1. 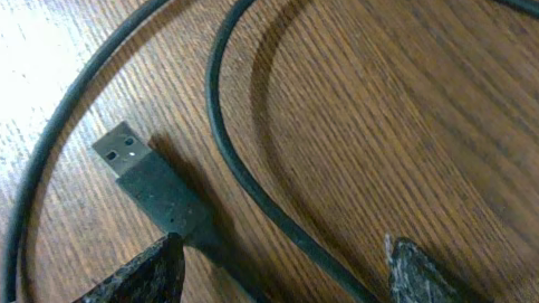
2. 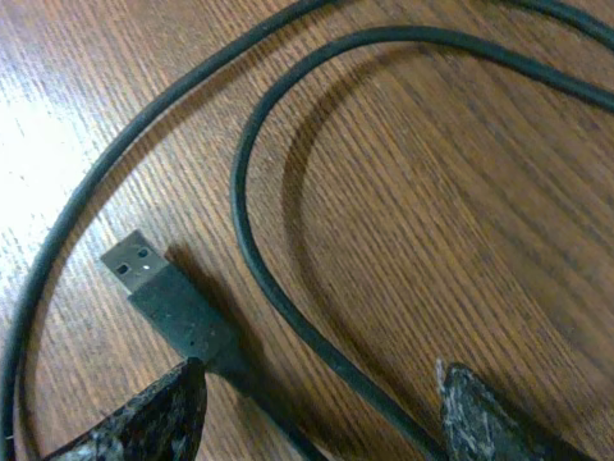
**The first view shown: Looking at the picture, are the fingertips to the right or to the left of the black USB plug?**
right

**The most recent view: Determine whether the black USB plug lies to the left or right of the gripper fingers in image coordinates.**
left

